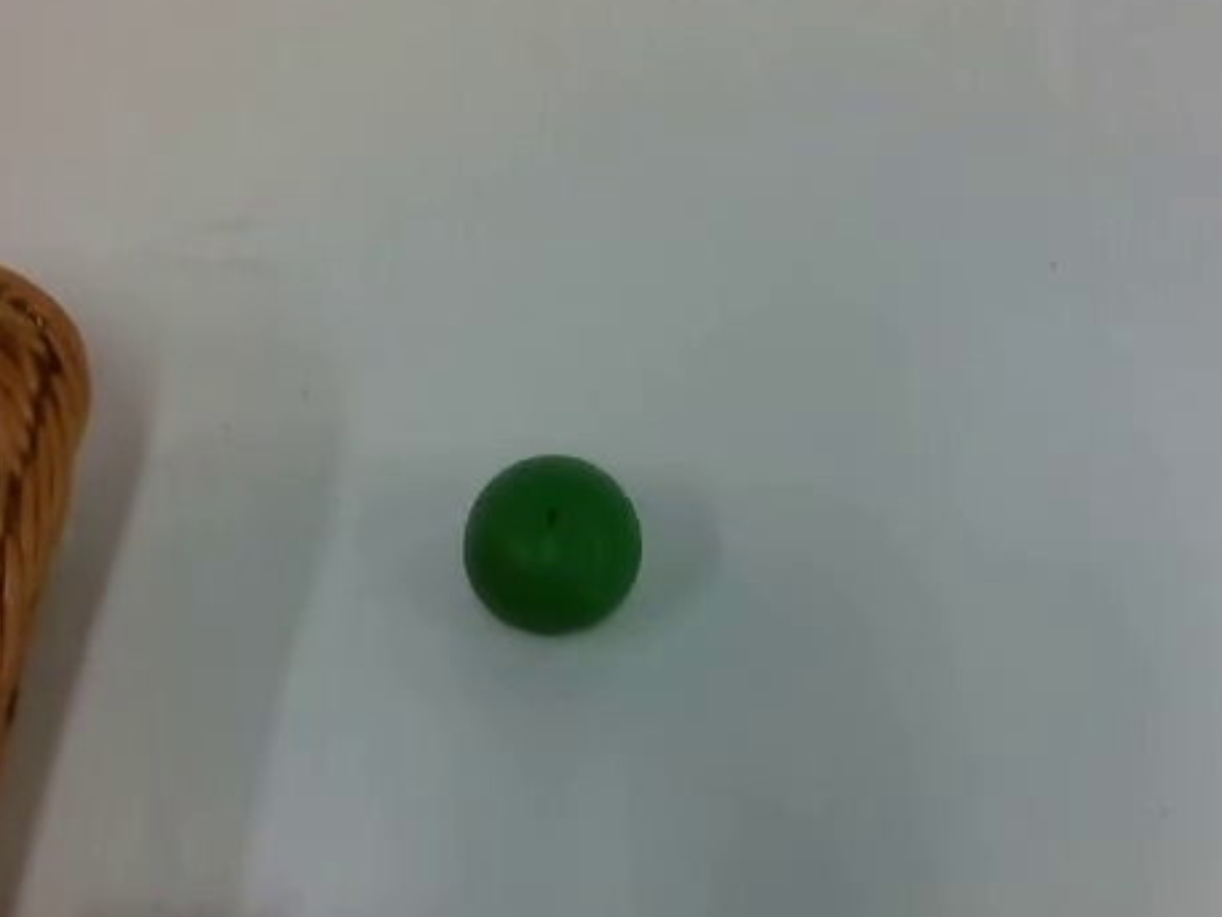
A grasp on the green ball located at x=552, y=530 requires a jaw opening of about 0.04m.
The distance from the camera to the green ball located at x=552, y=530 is 0.39m.
